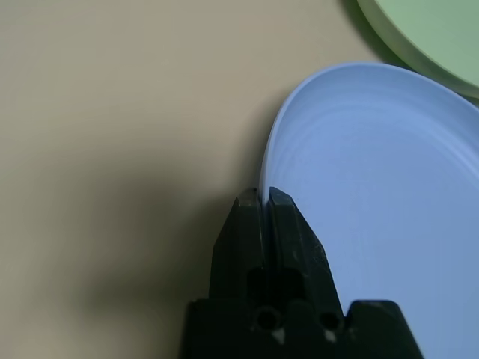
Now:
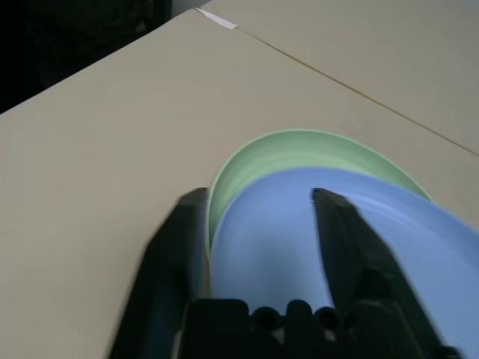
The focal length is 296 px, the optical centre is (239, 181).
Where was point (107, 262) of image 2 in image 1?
[265, 33]
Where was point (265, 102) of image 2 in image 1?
out of view
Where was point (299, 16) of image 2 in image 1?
out of view
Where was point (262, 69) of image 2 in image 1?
out of view
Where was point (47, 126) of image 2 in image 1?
out of view
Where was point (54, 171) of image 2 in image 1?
out of view
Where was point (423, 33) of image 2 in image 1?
out of view
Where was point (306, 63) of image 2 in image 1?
out of view
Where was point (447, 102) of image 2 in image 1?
out of view
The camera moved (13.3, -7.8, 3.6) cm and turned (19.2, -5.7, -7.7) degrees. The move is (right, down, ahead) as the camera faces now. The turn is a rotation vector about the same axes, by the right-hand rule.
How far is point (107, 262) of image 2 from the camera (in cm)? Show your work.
In image 1: (265, 33)
Lens distortion: small
Without the rotation = (265, 33) rotated by (-19.2, 5.7, 7.7) degrees = (303, 147)
Disparity in x = 303 - 107 = 196 px
Pixels from centre = 303 - 239 = 64 px
Depth = (focal length * move right - pixels from centre * move ahead) / disparity = (296 * 13.3 - 64 * 3.6) / 196 = (3936.8 - 230.4) / 196 = 3706.4 / 196 = 18.9 cm
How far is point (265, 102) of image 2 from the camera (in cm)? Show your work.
In image 1: out of view, so can't triangulate
Depth by eye: about 32.8 cm
